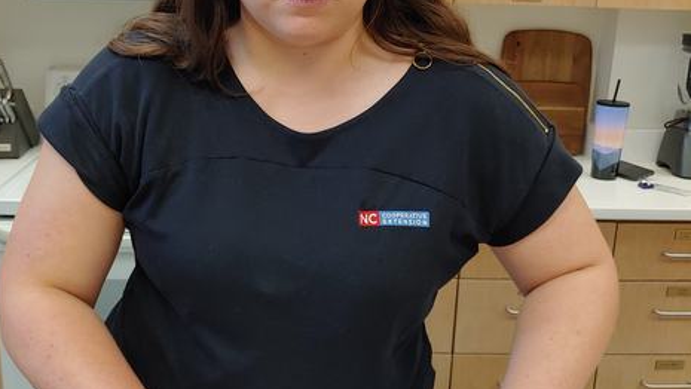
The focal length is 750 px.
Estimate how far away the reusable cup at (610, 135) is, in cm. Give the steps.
Edge pixels: (612, 99), (604, 180)
True size ≈ 22.4 cm
Size in the image = √((612 − 604)² + (180 − 99)²) = 81 px
Distance = focal length × true size / size in the image = 750 × 22.4 / 81 = 207.4 cm
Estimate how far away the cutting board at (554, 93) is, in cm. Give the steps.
Edge pixels: (571, 31), (572, 154)
True size ≈ 38.6 cm
Size in the image = √((572 − 571)² + (154 − 31)²) = 123 px
Distance = focal length × true size / size in the image = 750 × 38.6 / 123 = 235.4 cm
